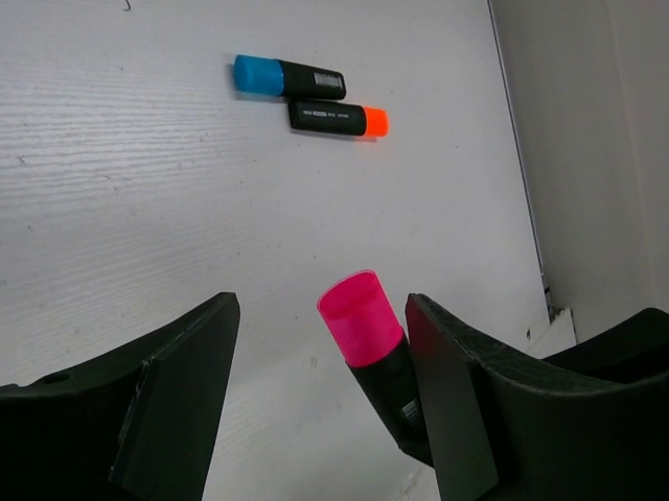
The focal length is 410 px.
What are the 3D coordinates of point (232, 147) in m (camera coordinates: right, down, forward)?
(-0.074, -0.077, 0.287)

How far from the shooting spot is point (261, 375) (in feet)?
0.944

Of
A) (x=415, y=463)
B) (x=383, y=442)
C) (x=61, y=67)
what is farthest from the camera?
(x=415, y=463)

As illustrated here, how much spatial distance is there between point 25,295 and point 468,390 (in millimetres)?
217

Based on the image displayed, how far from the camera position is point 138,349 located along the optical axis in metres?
0.093

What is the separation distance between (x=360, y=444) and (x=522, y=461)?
12.31 inches

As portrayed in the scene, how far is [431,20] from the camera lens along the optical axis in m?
0.482

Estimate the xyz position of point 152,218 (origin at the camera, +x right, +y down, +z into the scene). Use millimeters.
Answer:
(-112, -23, 246)

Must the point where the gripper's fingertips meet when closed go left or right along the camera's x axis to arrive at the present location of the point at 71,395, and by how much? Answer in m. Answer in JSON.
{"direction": "left", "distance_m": 0.033}

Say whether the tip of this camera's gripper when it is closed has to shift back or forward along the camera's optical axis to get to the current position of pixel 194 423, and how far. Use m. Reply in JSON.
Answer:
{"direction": "back", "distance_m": 0.044}

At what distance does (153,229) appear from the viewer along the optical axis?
0.245 meters

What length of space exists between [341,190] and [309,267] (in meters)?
0.078

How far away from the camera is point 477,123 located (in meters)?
0.541

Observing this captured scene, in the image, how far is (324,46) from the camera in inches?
14.09

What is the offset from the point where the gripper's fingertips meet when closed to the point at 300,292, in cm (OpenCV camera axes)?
(-2.3, 1.2, 16.8)

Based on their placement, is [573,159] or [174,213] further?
[573,159]

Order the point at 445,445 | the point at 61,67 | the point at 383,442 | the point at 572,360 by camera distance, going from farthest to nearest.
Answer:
the point at 383,442, the point at 61,67, the point at 572,360, the point at 445,445

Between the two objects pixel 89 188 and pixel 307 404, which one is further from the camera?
pixel 307 404

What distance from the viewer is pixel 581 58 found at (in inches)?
23.57

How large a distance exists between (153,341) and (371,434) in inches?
11.93

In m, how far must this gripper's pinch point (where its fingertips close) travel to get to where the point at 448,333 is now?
0.059

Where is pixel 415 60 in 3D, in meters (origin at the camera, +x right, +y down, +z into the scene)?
(0.087, -0.219, 0.453)

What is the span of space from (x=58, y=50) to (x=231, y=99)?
104mm

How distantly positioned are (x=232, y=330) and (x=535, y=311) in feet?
1.943

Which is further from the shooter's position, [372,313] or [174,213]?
[174,213]

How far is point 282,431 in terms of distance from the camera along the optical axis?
295mm

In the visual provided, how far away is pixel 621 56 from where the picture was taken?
0.566 metres
